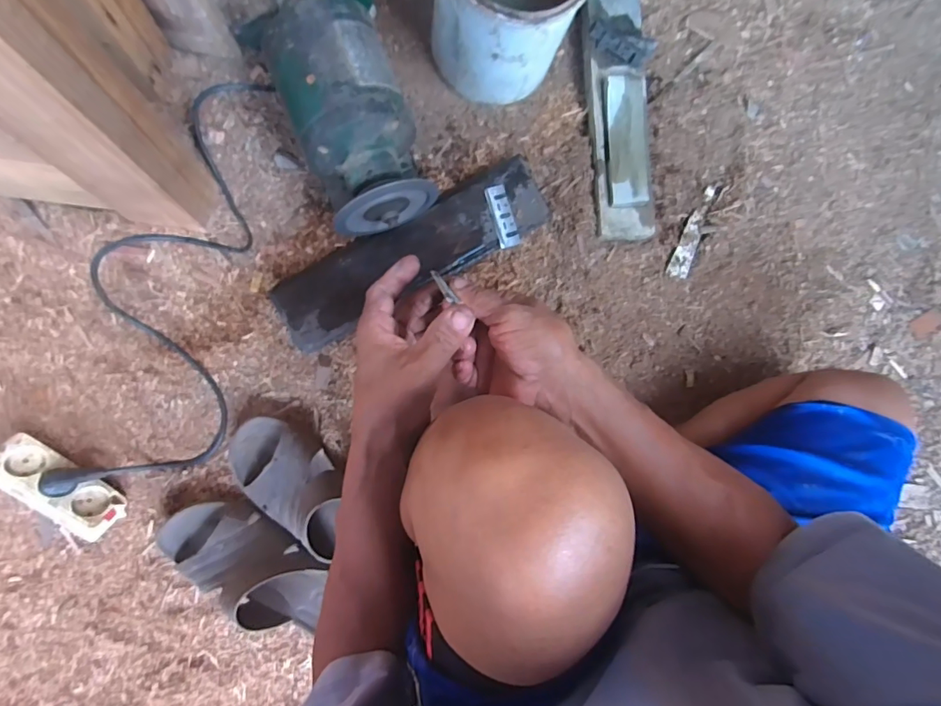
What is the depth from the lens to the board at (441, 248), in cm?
66.0
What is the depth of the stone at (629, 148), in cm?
67.7
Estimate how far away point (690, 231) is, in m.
0.708
